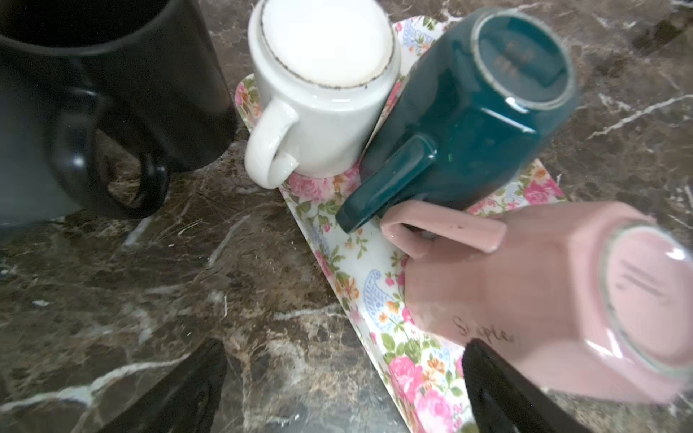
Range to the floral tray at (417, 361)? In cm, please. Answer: 17.2 cm
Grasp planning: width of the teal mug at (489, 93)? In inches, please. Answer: 2.6 in
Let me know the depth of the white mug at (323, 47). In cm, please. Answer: 12.0 cm
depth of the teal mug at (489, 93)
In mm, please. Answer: 91 mm
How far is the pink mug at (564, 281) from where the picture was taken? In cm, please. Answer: 8.3 cm
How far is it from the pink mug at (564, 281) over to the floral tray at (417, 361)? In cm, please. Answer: 11.9 cm
